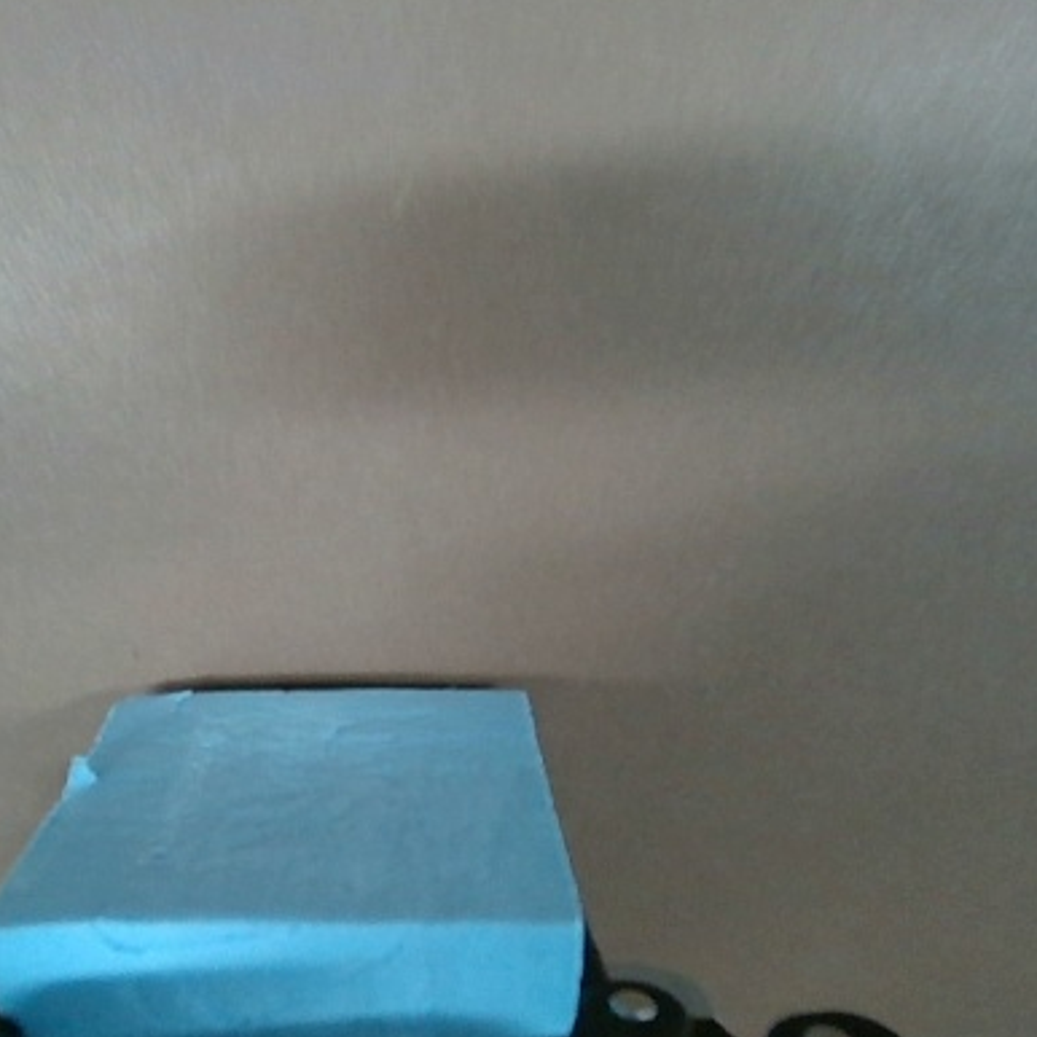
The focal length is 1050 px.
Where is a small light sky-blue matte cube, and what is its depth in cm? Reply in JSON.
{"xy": [259, 861], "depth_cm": 11.6}
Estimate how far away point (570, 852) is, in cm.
16.6
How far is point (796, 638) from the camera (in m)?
0.157
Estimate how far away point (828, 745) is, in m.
0.161
